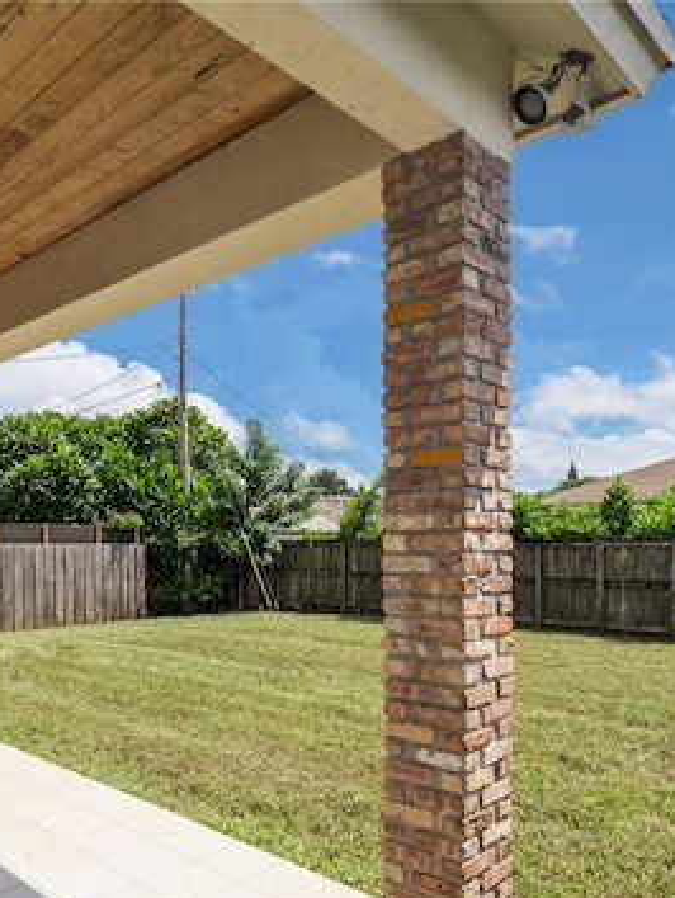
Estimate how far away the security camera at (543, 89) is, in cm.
246.1
